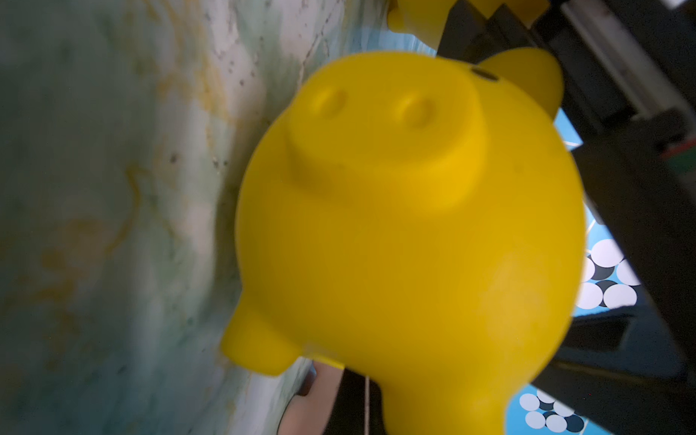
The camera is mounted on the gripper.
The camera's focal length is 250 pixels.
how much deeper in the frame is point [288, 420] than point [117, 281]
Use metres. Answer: 0.139 m
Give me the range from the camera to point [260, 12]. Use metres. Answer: 0.069 m
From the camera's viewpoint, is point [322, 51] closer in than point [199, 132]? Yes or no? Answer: no
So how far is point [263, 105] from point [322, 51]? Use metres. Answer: 0.044 m
